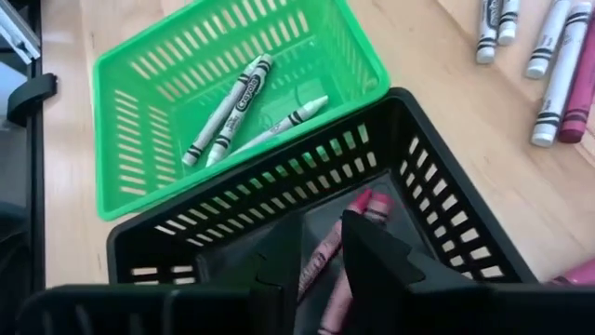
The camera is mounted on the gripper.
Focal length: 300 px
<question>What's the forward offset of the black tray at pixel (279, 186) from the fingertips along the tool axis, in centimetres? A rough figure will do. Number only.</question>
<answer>4</answer>
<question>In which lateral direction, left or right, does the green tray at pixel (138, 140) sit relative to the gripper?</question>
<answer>left</answer>
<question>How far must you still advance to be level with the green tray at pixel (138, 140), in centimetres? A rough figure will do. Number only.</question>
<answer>9</answer>
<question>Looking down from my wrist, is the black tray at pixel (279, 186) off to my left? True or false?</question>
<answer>true</answer>
